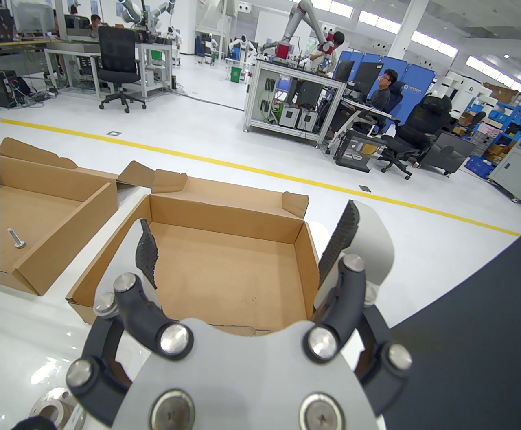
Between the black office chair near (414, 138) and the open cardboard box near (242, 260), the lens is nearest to the open cardboard box.
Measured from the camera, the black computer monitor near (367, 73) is 233.4 cm away.
